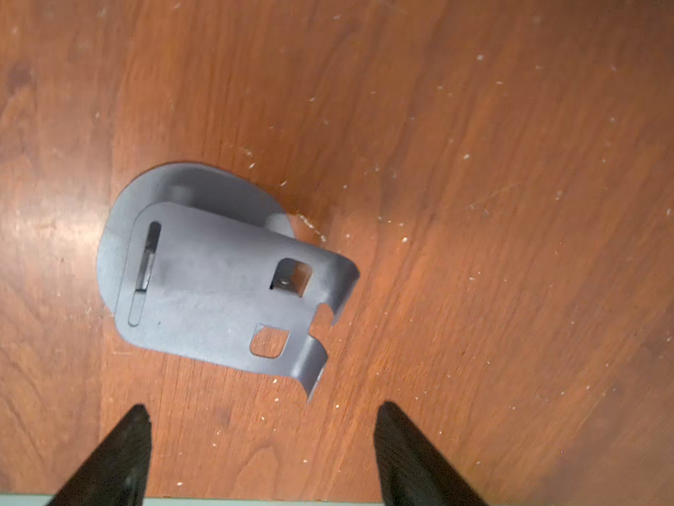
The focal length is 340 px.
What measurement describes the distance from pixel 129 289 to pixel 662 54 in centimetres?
24.9

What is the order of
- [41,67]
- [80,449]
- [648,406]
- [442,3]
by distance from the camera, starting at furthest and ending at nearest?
[648,406] > [80,449] > [442,3] > [41,67]

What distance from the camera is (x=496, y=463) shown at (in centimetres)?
27.5

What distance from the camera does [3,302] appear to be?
11.8 centimetres

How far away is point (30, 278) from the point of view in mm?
118

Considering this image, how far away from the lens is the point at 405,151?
154 millimetres

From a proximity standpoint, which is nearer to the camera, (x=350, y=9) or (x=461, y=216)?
(x=350, y=9)

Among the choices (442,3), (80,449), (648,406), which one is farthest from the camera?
(648,406)

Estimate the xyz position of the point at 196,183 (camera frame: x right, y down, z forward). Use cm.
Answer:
(-5.6, -2.6, 12.5)

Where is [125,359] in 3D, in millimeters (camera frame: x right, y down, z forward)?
(-101, 48, 147)

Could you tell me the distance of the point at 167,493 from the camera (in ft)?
0.63

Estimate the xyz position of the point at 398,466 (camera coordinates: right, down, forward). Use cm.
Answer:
(1.3, 4.7, 8.8)

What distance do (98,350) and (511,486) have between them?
30.3 centimetres

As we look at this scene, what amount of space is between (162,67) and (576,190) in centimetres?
20.0

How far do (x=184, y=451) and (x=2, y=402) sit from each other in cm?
9.3

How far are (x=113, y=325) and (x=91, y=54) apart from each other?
104 mm

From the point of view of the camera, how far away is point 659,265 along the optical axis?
23.8cm

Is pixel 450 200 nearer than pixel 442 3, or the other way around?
pixel 442 3

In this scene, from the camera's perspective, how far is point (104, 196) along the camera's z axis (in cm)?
11.6

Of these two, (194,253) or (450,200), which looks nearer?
(194,253)

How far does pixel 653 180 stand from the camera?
0.21m

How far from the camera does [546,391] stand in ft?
0.84
